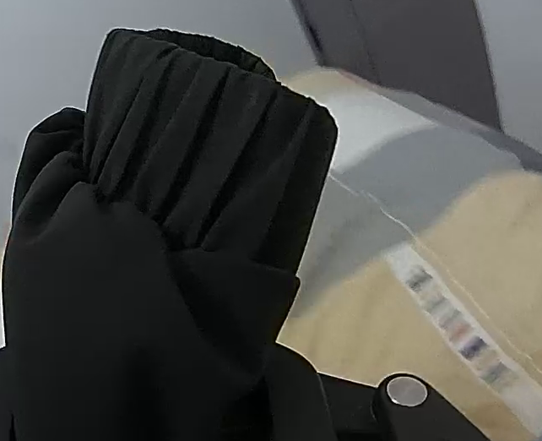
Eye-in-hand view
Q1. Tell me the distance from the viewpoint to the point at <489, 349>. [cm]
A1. 35.5 centimetres

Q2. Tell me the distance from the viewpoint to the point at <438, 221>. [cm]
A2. 45.9 centimetres

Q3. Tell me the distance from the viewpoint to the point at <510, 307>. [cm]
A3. 37.1 centimetres

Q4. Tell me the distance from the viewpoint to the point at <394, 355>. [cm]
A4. 38.7 centimetres

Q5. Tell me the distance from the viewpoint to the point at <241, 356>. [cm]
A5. 8.4 centimetres

